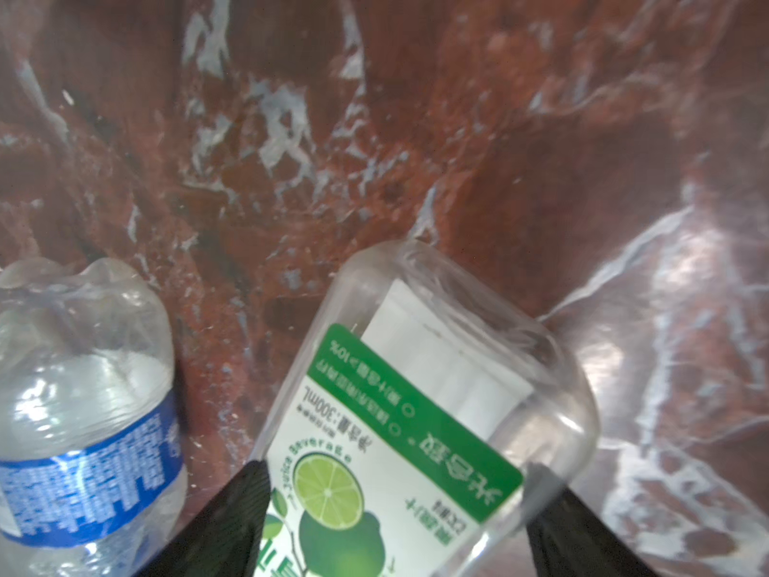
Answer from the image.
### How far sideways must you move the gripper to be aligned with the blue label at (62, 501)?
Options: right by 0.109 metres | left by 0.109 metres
left by 0.109 metres

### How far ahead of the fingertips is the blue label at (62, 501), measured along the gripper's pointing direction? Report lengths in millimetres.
6 millimetres

